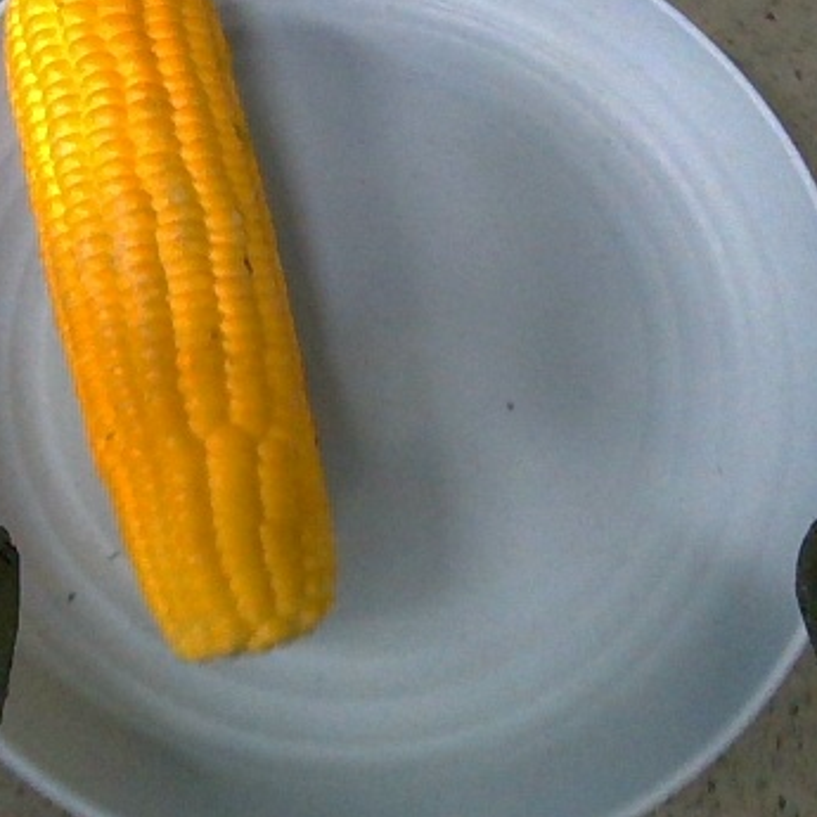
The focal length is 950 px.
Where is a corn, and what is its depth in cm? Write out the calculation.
Position in the image: (145, 185)
Edge pixels: (55, 315), (281, 263)
Size in the image = √((281 - 55)² + (315 - 263)²) = 232 px
True size ≈ 4.7 cm
Distance from the camera = focal length · true size / size in the image = 950 · 4.7 / 232 = 19.2 cm
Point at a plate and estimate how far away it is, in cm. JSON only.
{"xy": [571, 292], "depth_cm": 23.5}
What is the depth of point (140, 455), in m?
0.177
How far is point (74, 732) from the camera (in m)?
0.185
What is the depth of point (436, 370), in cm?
22.6
